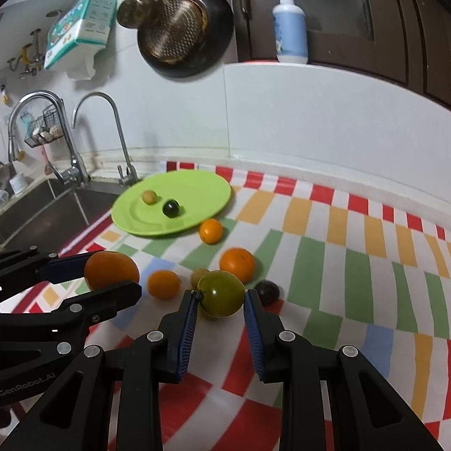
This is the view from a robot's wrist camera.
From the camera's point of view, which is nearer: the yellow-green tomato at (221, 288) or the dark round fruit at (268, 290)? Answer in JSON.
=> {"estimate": "yellow-green tomato"}
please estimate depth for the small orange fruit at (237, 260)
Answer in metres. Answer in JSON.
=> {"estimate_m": 0.225}
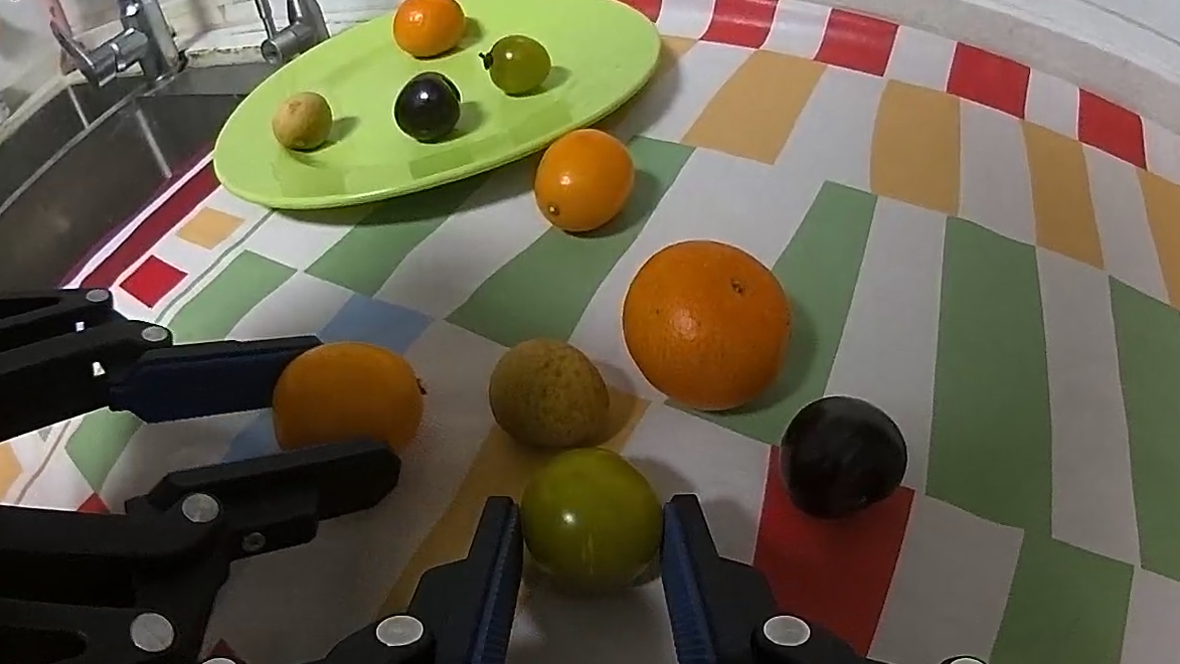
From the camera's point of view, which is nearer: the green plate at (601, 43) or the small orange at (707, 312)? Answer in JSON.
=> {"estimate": "small orange"}
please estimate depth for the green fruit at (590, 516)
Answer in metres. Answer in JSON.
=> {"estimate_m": 0.112}
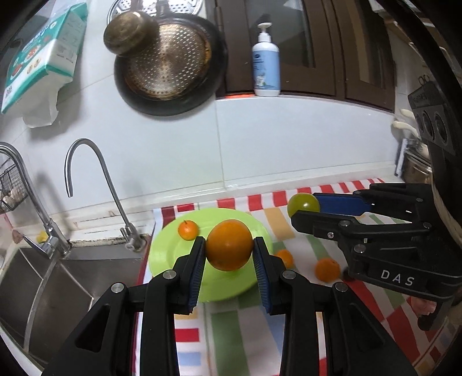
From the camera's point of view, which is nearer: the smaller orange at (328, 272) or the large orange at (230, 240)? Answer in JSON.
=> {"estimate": "large orange"}
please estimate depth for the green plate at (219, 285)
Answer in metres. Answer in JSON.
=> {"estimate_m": 0.240}
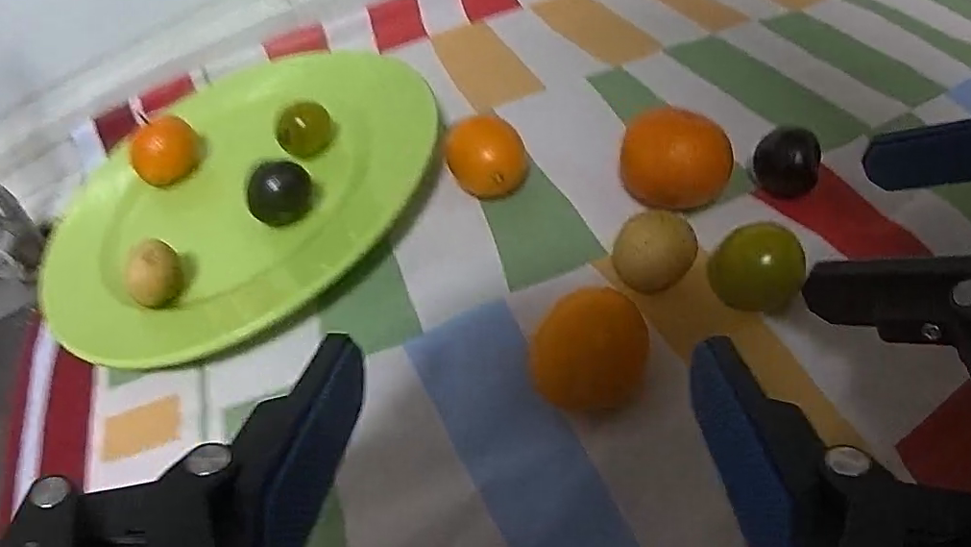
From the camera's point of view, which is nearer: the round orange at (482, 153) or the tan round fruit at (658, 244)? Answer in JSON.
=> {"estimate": "tan round fruit"}
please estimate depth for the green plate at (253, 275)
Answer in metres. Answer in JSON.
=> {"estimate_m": 0.218}
